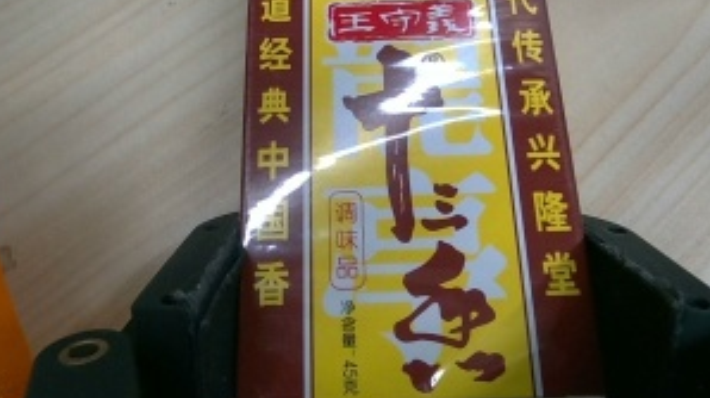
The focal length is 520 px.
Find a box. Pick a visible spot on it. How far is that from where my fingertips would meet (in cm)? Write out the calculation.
Where the fingertips would meet: at (406, 251), depth ≈ 11.4 cm
Box: at (415, 306), depth ≈ 7.7 cm
Ahead = object depth - fingertip depth = 7.7 - 11.4 = -3.7 cm
Right of the fingertips ≈ -0.2 cm
Down from the fingertips ≈ 0.6 cm
Straight-line distance = √(ahead² + right² + down²) = √((-3.7)² + (-0.2)² + 0.6²) = 3.8 cm
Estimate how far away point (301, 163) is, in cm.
8.4
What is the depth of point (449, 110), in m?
0.087
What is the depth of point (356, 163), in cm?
8.4
